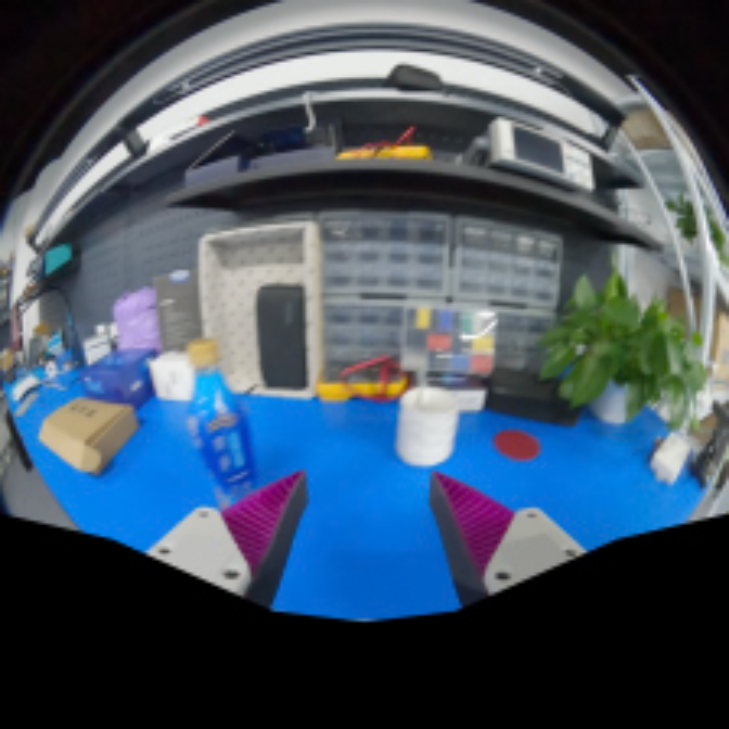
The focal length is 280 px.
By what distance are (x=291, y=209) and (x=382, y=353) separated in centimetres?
45.9

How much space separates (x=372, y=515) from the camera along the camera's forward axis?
31.0 cm

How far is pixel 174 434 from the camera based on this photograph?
43.9cm

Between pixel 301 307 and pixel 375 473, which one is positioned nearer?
pixel 375 473

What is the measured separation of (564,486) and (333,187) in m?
0.711

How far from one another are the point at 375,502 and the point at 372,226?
501 mm

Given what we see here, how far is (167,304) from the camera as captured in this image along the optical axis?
54.9cm

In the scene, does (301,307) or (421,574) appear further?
(301,307)

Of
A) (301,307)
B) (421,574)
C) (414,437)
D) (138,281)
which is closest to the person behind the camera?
(421,574)

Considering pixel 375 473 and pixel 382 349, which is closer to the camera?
pixel 375 473

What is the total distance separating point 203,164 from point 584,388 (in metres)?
0.885

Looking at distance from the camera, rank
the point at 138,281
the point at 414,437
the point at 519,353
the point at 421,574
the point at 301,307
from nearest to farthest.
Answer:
the point at 421,574, the point at 414,437, the point at 301,307, the point at 519,353, the point at 138,281

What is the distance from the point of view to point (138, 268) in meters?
0.739

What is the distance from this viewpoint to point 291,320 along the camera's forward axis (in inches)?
20.78

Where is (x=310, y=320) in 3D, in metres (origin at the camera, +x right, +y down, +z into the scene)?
(-0.104, -0.079, 0.523)

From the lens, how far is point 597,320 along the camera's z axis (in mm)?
406

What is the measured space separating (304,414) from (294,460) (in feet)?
0.417

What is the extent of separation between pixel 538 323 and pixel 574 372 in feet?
0.744

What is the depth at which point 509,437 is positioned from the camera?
1.455 feet

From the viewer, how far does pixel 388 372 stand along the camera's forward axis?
1.929ft

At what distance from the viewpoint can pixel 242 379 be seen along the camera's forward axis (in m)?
0.632

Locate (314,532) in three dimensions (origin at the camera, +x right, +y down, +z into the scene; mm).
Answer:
(-60, 196, 283)

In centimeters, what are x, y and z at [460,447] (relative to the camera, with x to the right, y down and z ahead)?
(15.3, 13.7, 43.0)
